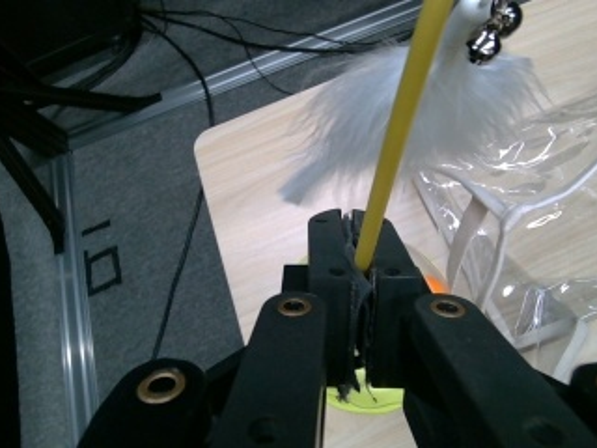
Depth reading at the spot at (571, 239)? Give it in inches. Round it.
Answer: 15
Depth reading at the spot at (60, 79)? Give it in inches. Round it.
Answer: 58
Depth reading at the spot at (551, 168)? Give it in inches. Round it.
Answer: 16
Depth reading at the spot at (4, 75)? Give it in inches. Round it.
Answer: 46
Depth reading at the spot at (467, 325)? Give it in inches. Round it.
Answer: 3
